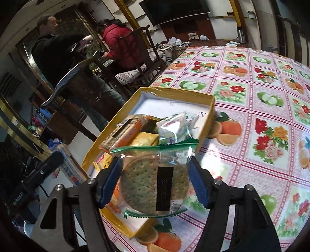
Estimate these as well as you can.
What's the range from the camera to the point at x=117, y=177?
about 0.088 metres
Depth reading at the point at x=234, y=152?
about 0.157 metres
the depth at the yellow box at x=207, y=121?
about 0.189 metres
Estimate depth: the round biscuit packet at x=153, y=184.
about 0.093 metres
